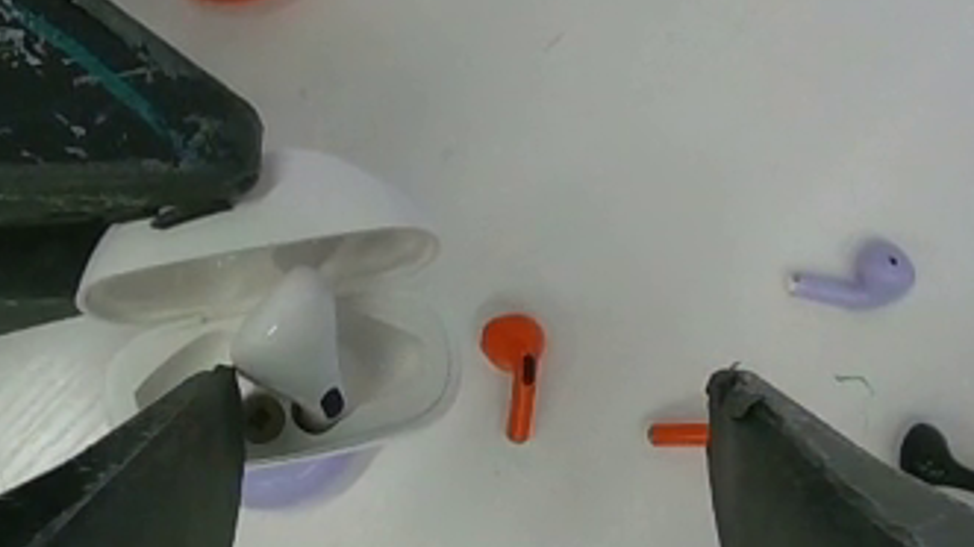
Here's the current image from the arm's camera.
To push the lilac earbud seen at (x=884, y=272) toward the white earbud seen at (x=283, y=348), should I put my hand on the left or right side of the lilac earbud seen at (x=884, y=272), as seen from the camera? Answer: right
Suppose a fan blew on the lilac earbud seen at (x=884, y=272) from the side that faces the centre of the picture. Which way would it get pushed, right or left? Answer: right
